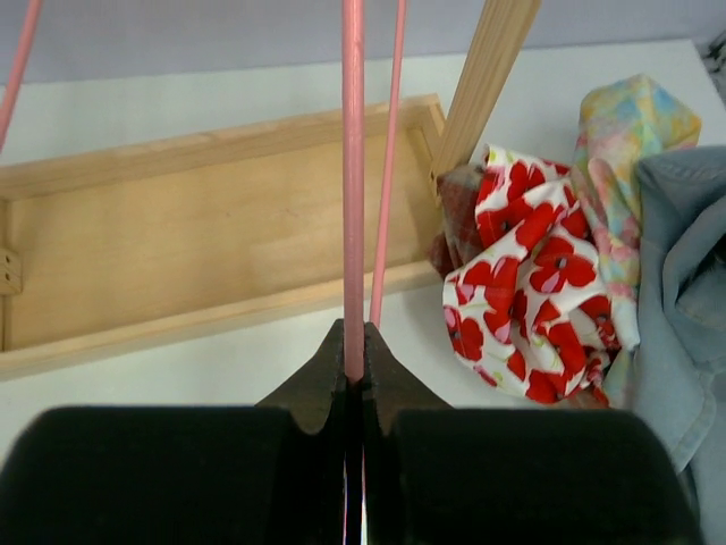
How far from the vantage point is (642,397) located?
1.193ft

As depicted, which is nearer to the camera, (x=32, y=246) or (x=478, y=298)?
(x=478, y=298)

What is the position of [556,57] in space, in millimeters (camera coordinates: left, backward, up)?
(-294, -671, 336)

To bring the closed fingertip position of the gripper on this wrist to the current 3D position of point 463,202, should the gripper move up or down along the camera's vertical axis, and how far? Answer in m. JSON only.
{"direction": "up", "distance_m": 0.092}

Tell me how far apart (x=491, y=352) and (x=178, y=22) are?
21.07 inches

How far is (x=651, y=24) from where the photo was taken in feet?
2.190

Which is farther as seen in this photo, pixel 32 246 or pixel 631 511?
pixel 32 246

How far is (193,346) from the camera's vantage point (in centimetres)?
49.5

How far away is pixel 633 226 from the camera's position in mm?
385

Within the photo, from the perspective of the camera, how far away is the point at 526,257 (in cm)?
39.1

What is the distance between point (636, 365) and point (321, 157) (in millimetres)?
426

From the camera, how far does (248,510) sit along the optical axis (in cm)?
2.9

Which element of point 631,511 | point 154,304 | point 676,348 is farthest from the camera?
point 154,304

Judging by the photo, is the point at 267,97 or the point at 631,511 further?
the point at 267,97

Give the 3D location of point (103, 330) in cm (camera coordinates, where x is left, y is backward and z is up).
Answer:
(29.1, -49.0, -6.1)

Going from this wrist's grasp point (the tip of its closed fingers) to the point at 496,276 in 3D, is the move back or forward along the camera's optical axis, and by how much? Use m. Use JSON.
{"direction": "forward", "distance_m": 0.227}

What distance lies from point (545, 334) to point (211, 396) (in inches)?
13.62

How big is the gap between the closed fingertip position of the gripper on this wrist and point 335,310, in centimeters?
37.0

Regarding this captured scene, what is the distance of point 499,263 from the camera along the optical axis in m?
0.378

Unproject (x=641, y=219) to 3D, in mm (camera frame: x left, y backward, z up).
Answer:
(-242, -384, 50)

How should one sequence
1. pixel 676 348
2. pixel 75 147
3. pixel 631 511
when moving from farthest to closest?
pixel 75 147 → pixel 676 348 → pixel 631 511

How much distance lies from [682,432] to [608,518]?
1.352ft

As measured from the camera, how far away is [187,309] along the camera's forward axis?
0.503 metres

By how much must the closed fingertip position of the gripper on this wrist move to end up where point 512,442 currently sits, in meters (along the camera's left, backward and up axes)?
(-0.013, 0.117, 0.007)

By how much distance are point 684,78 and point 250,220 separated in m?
0.690

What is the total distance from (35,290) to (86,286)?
56mm

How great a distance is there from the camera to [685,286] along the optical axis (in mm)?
356
